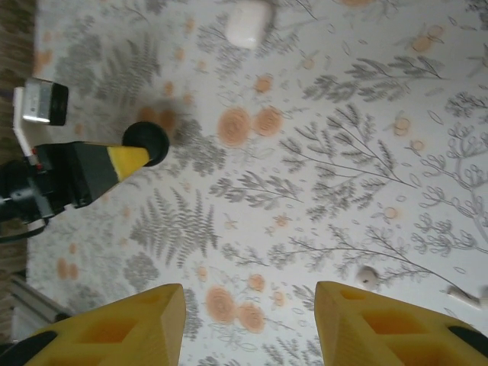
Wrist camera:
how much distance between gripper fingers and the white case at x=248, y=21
Approx. 267 millimeters.

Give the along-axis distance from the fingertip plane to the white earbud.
Approx. 85 millimeters.

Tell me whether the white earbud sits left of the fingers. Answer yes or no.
No.

